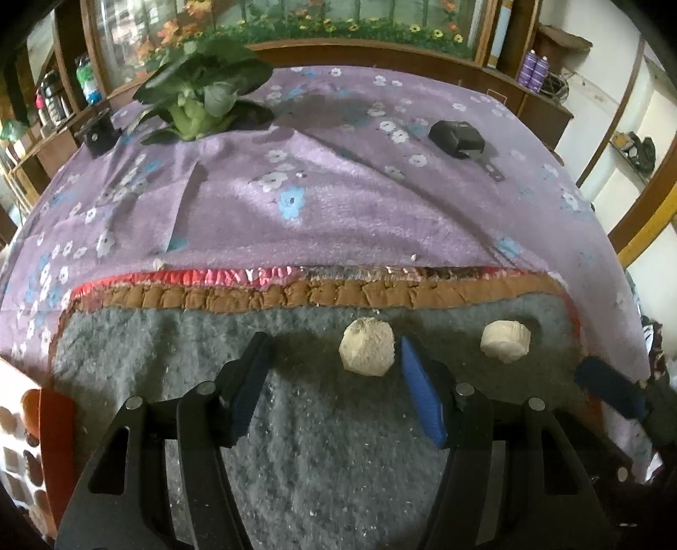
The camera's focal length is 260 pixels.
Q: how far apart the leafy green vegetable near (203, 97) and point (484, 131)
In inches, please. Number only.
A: 13.5
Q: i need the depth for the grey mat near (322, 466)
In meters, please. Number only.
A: 0.095
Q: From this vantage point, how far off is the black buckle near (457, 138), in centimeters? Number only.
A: 21.2
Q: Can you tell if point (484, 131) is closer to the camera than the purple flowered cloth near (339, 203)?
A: No
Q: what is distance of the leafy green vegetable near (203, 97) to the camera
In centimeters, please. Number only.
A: 18.2
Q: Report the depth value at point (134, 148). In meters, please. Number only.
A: 0.241
